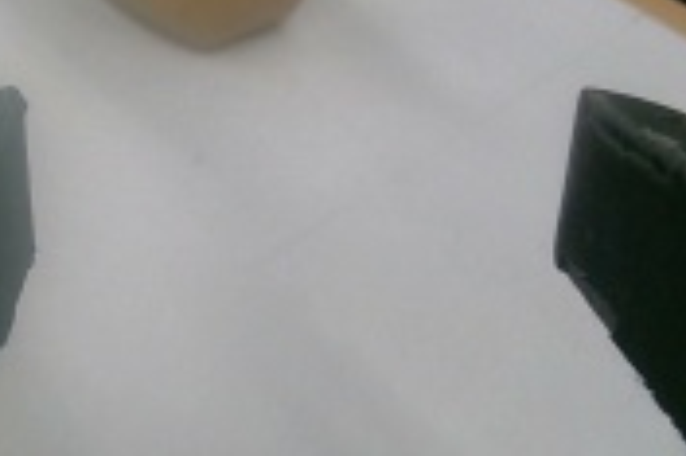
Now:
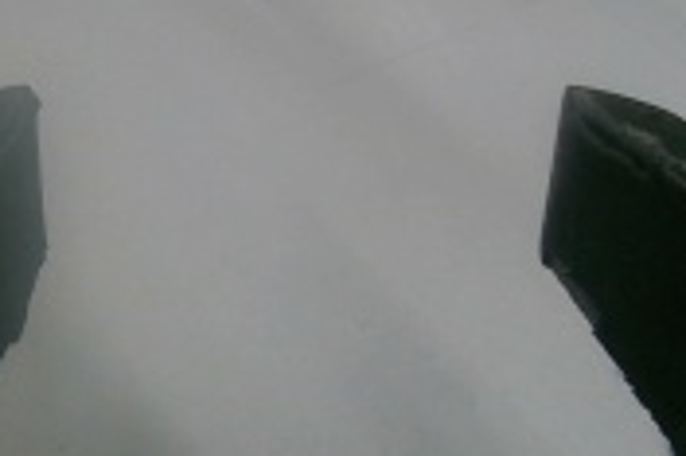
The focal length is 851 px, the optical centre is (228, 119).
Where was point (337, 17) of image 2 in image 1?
[270, 173]
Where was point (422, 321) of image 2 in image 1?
out of view
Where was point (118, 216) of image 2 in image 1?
[41, 450]
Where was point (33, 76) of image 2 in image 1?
out of view
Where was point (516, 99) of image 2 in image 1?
[452, 251]
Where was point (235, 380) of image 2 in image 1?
out of view
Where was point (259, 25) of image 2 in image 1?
[190, 193]
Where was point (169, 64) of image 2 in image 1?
[96, 252]
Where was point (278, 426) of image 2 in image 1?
out of view
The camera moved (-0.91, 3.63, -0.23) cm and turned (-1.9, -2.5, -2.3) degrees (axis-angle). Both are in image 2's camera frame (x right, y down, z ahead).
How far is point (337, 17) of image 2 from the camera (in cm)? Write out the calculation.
Same point in image 1: (270, 173)
Lens distortion: small
Corrected for the turn = (270, 173) rotated by (1.9, 2.5, 2.3) degrees = (306, 147)
Parallax in y = 147 - 17 = 130 px
Pixels from centre = 147 - 119 = 28 px
Depth = (focal length × move down - pixels from centre × move ahead) / parallax = (851 × 3.63 - 28 × (-0.23)) / 130 = (3089.13 - (-6.44)) / 130 = 3095.57 / 130 = 23.8 cm
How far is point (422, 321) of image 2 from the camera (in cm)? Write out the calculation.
Same point in image 1: out of view, so can't triangulate
Depth ≈ 16.3 cm
